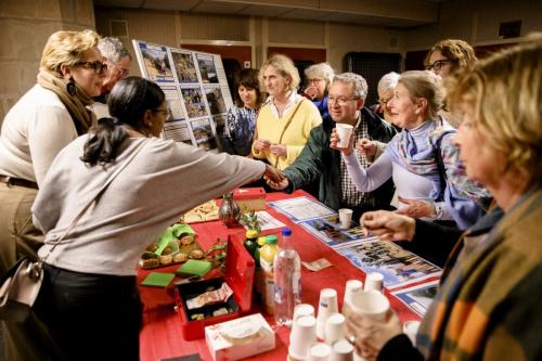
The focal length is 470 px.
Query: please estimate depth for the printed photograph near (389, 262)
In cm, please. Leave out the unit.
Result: 174.8
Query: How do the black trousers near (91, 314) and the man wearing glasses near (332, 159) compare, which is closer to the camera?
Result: black trousers
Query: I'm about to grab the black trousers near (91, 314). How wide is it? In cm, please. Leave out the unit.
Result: 35.3
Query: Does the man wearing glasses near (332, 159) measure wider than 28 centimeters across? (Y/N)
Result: Y
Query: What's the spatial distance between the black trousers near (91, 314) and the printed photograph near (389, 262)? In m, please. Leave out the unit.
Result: 1.053
